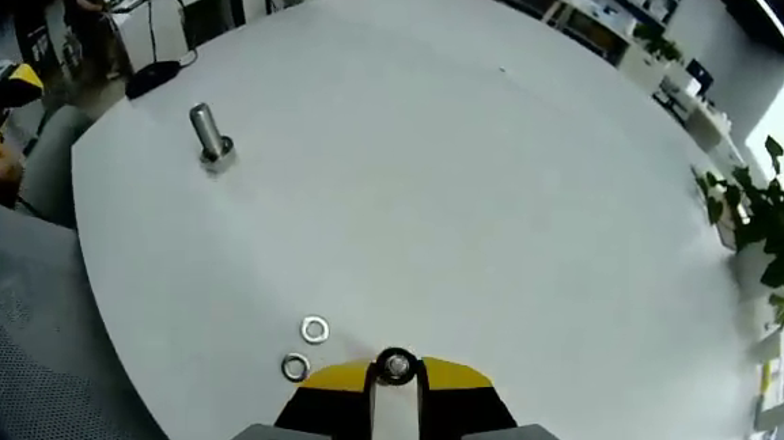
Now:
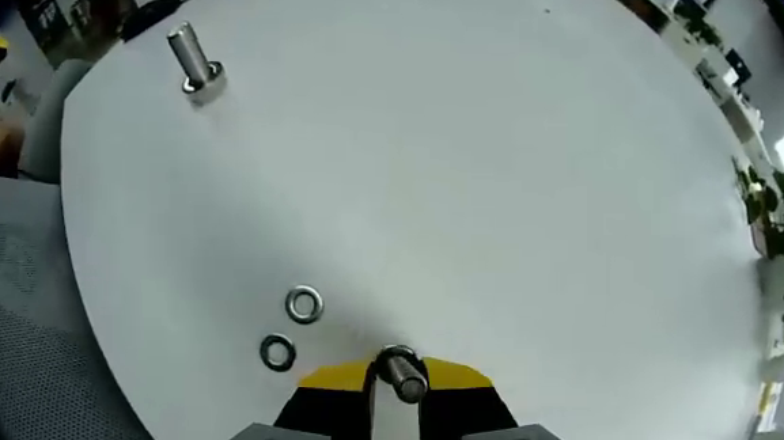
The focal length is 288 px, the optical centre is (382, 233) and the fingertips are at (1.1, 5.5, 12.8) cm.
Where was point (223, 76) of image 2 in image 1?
[234, 149]
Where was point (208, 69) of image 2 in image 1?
[221, 144]
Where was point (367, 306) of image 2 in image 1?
[370, 328]
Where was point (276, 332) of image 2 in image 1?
[292, 352]
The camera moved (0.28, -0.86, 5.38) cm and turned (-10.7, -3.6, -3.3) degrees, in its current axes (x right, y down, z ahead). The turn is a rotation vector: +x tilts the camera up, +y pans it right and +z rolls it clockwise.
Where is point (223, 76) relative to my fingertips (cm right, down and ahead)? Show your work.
Match in image 1: (234, 149)
Lens distortion: too large to triangulate
Depth by eye ≈ 17.2 cm
Right of the camera ≈ -12.2 cm
Down from the camera ≈ -12.1 cm
Offset = (right, down, depth) − fingertips = (-12.2, -12.1, 17.2) − (1.1, 5.5, 12.8) = (-13.3, -17.6, 4.4) cm
If I closed now, would that point be between the fingertips? no
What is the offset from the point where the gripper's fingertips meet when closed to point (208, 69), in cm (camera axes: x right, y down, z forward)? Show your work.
Match in image 1: (221, 144)
Lens distortion: too large to triangulate
Depth by eye ≈ 15.9 cm
Right of the camera ≈ -13.0 cm
Down from the camera ≈ -12.2 cm
Offset = (right, down, depth) − fingertips = (-13.0, -12.2, 15.9) − (1.1, 5.5, 12.8) = (-14.1, -17.7, 3.1) cm
If I closed now, would that point be between the fingertips? no
